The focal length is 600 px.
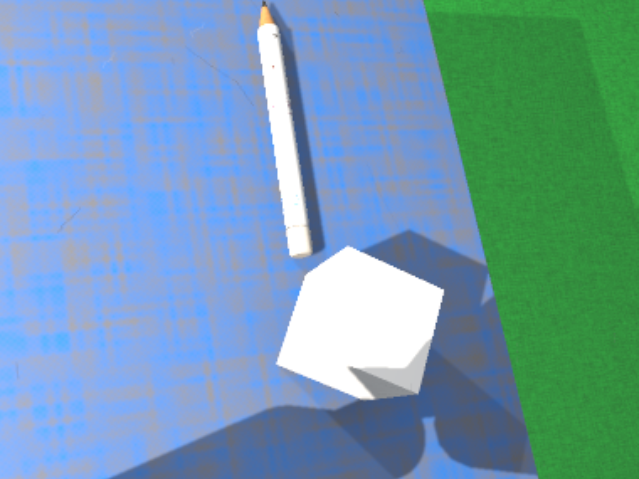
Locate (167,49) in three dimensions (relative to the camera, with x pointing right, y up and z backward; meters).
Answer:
(-0.068, 0.084, -0.269)

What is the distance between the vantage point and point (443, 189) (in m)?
0.30

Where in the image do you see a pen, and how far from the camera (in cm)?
[283, 136], 26.7 cm

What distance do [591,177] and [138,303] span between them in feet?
5.21

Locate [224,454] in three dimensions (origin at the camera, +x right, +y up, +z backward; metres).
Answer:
(-0.037, -0.083, -0.224)

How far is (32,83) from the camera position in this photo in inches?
9.45

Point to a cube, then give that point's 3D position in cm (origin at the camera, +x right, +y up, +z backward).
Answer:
(362, 326), at (1.5, -3.2, -21.7)

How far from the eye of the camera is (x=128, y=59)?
26.0cm

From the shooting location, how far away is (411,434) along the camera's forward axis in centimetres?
25.8

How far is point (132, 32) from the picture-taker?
0.868ft

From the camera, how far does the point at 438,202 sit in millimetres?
300

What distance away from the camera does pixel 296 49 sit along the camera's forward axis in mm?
296

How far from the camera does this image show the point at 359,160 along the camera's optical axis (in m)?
0.29
